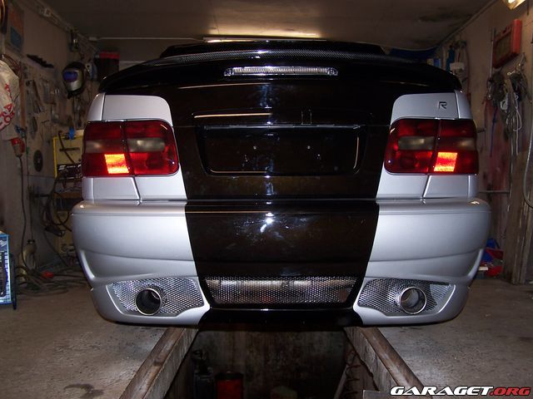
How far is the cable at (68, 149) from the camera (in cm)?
485.0
